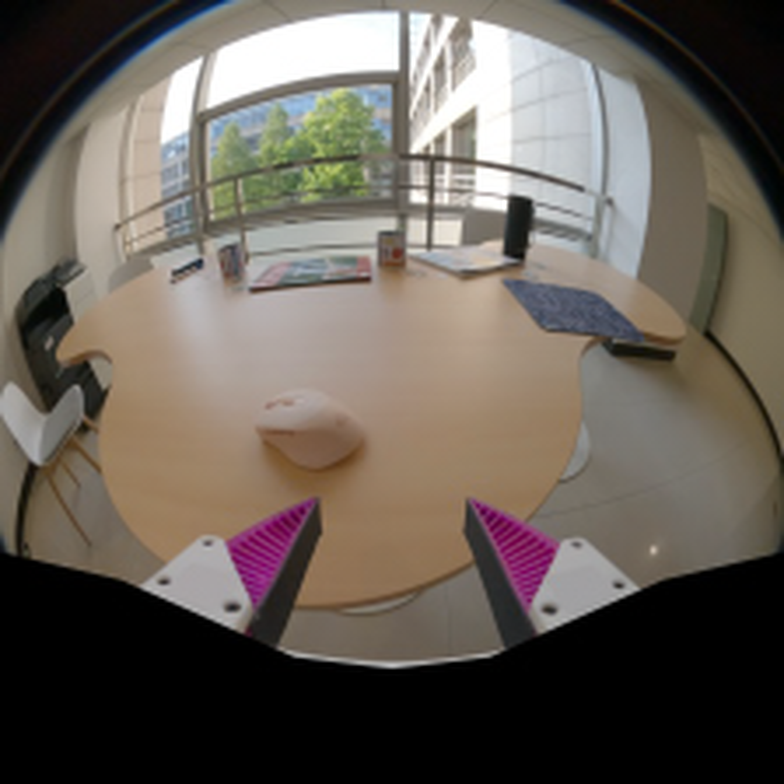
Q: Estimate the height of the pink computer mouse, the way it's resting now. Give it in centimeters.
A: 4.1
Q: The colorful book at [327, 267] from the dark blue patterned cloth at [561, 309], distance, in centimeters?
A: 53.7
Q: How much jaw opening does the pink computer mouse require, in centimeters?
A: 5.9
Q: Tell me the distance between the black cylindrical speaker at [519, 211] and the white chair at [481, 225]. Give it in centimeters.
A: 76.3
